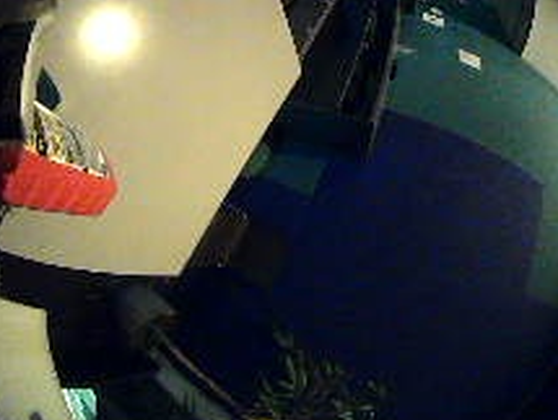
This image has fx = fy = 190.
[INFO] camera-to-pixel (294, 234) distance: 1.4 m.
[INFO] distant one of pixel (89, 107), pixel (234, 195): Pixel (234, 195).
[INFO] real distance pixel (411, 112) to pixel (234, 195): 1.7 m.
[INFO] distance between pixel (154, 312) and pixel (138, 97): 1.7 m.
